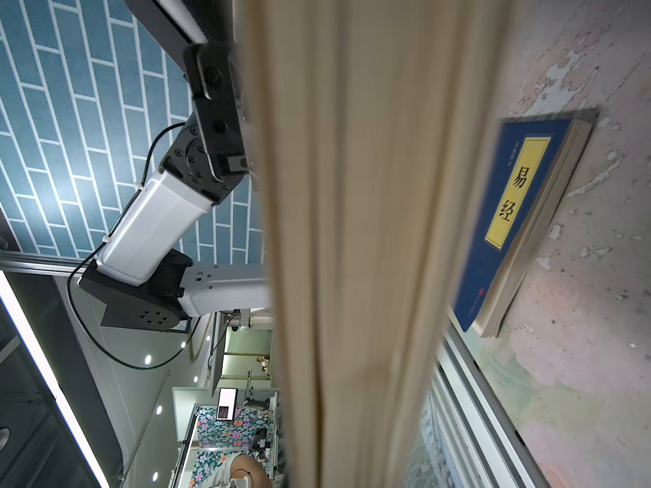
**Question:** I'm trying to tell which is farther from the camera, the point at (498, 460) or the point at (606, 27).
**Answer:** Looks like the point at (498, 460).

**Question:** I'm trying to tell which is farther from the camera, the point at (479, 392) or the point at (529, 431).
**Answer:** Looks like the point at (479, 392).

**Question:** I'm trying to tell which is farther from the camera, the point at (209, 205) or the point at (620, 186).
**Answer:** Looks like the point at (209, 205).

**Question:** What's the depth to the point at (487, 415)?
**Answer:** Roughly 26.1 cm from the viewpoint.

